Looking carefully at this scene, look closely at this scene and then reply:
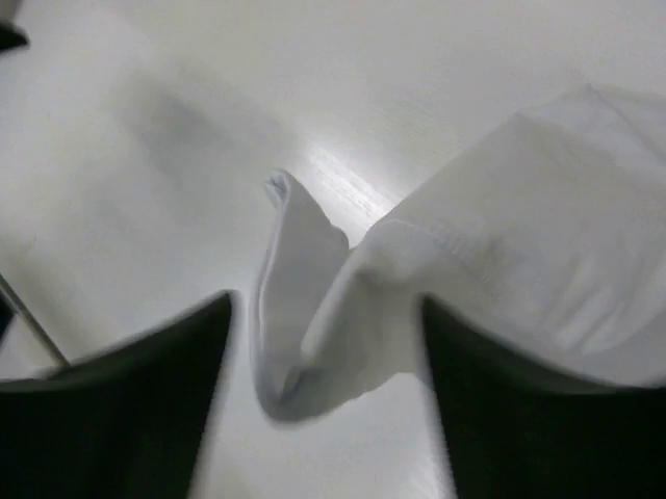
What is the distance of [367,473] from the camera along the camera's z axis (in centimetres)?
38.1

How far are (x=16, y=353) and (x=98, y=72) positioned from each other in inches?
16.74

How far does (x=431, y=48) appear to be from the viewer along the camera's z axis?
37.7cm

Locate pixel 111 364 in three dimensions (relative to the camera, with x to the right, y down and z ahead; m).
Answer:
(-0.046, 0.024, 0.081)

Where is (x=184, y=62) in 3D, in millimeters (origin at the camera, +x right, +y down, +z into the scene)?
(-194, -226, 498)

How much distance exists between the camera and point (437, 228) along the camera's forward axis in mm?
356

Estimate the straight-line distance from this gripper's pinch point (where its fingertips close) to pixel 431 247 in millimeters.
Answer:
220

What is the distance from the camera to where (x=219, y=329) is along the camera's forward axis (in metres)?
0.120

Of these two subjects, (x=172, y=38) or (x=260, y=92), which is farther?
(x=172, y=38)

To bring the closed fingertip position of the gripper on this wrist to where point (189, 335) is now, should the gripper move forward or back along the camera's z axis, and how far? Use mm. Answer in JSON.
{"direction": "back", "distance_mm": 49}

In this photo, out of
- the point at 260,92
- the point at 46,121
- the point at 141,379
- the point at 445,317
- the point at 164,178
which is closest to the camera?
the point at 141,379

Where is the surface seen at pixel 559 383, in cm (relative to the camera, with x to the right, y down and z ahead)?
(3.8, 2.4, 7.1)

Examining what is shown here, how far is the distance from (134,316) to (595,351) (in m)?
0.497

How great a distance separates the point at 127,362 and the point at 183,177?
0.445 m

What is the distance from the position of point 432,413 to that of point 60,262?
0.625m

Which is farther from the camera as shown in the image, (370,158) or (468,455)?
(370,158)

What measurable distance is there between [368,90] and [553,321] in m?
0.267

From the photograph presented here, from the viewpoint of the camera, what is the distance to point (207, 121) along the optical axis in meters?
0.479

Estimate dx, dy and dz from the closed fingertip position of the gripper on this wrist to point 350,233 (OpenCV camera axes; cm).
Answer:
(1.3, -3.2, 25.1)

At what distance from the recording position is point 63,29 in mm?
596

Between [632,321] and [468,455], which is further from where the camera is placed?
[632,321]

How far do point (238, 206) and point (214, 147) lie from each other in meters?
0.080

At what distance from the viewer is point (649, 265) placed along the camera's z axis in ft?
0.995

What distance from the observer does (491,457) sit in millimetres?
70

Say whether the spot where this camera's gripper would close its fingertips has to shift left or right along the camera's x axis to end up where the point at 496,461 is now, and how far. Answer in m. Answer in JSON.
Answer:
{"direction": "right", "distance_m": 0.032}

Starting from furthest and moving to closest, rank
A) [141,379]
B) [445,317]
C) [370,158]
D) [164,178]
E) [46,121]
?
[46,121] → [164,178] → [370,158] → [445,317] → [141,379]

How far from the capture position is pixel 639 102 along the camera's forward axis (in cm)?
31.1
